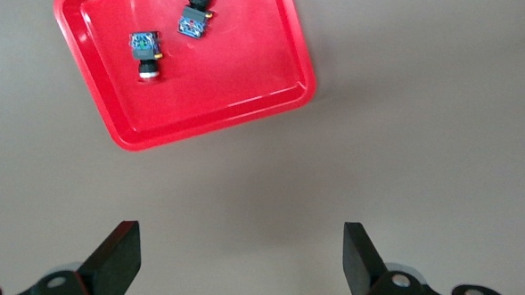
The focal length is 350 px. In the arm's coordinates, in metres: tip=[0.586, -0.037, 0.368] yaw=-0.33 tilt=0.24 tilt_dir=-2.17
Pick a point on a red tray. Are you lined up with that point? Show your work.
Red tray: at (247, 72)
Where the gripper would land: (273, 60)
Offset right in the image ≈ -0.042 m
Offset up in the image ≈ -0.017 m
Image right, in the arm's axes = (cos(yaw), sin(yaw)) = (cos(-0.33), sin(-0.33)) = (0.946, -0.324)
Image up, in the arm's axes = (-sin(yaw), cos(yaw)) = (0.324, 0.946)
Move = offset right * image right + offset up * image up = -0.042 * (0.946, -0.324) + (-0.017) * (0.324, 0.946) = (-0.045, -0.002) m
Target = tip + move = (0.586, -0.037) + (-0.045, -0.002) = (0.541, -0.039) m
Distance to move = sqrt((-0.045)^2 + (-0.002)^2) = 0.045 m
Lined up (within 0.02 m)? 0.045 >= 0.02, so no
